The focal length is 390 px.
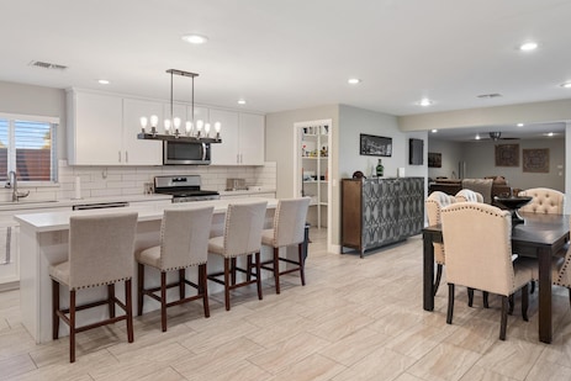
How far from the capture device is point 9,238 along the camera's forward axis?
4.43 metres

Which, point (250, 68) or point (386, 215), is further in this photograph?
point (386, 215)

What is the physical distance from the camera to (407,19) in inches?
104

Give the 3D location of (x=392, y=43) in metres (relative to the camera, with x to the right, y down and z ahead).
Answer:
(0.89, -1.20, 3.17)

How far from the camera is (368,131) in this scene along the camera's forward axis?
21.5 feet

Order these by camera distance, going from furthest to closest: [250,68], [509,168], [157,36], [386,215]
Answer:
1. [509,168]
2. [386,215]
3. [250,68]
4. [157,36]

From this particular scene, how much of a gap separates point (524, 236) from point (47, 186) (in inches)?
213

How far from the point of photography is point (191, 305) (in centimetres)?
381

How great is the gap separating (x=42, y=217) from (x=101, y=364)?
1.30 meters

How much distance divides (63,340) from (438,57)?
3885 mm

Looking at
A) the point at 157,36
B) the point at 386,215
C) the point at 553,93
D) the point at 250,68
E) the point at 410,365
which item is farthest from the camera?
the point at 386,215

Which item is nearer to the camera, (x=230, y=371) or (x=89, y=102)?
(x=230, y=371)

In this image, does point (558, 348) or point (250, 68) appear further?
point (250, 68)

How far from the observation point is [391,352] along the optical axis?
2737 millimetres

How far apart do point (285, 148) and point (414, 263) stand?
2.95 m

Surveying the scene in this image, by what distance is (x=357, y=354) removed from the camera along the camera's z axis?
8.96 ft

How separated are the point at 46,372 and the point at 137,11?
240cm

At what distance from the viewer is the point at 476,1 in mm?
2330

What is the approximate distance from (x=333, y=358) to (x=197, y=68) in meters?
3.03

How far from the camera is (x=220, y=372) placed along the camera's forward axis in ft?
8.36

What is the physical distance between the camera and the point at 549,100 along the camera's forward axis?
5.44m

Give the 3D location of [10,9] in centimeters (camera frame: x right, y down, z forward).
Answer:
(-178, -118, 271)

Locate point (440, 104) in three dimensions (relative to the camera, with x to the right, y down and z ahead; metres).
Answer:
(2.43, -1.34, 5.93)
